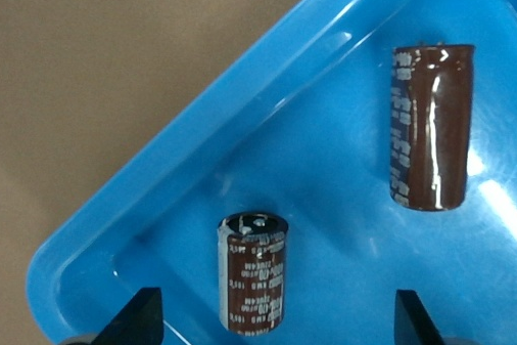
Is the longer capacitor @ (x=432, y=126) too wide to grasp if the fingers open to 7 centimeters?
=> no
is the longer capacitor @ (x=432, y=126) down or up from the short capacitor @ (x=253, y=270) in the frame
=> up
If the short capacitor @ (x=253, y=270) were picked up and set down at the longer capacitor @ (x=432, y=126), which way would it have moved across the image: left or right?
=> right
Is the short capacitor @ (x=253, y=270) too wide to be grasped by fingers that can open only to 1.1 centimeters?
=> yes
